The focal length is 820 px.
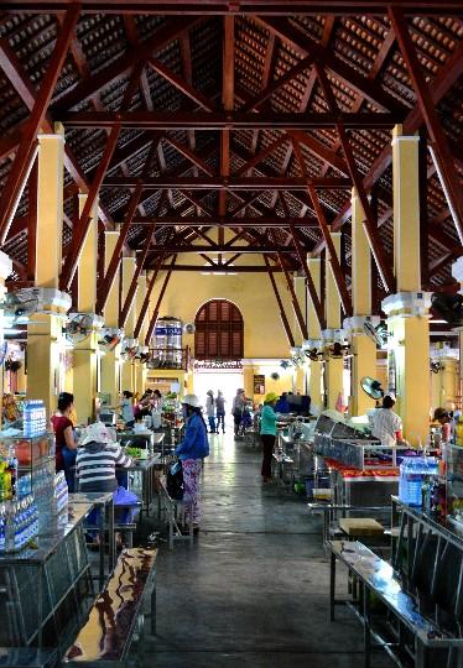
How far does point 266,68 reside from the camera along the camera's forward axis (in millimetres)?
16181

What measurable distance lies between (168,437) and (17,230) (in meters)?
5.49

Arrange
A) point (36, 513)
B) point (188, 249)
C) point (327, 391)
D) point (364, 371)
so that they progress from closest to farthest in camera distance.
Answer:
point (36, 513), point (364, 371), point (327, 391), point (188, 249)

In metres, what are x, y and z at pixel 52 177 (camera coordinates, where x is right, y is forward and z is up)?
(-2.99, 13.55, 2.61)

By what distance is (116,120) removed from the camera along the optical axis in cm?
1400

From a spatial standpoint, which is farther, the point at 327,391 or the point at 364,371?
the point at 327,391

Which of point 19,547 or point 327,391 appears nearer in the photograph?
point 19,547

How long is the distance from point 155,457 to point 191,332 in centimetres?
2214

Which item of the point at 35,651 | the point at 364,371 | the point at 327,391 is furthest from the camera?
the point at 327,391

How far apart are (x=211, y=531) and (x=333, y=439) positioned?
246cm

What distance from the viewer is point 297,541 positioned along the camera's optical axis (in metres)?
9.76

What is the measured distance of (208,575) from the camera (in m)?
7.89

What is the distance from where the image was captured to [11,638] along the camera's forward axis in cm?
463

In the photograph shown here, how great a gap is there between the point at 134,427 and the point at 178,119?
5.78 metres

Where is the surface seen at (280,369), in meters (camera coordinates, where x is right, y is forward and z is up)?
(2.06, 34.53, -1.48)

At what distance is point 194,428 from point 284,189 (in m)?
11.3

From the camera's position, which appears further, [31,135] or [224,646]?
[31,135]

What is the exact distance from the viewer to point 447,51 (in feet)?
38.5

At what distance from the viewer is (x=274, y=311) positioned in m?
34.9

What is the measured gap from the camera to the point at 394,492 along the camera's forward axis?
31.1ft

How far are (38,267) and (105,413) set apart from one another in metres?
4.26

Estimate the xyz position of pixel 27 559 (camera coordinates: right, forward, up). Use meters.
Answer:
(-1.11, 4.47, -1.23)

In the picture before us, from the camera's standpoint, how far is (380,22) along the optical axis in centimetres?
1227
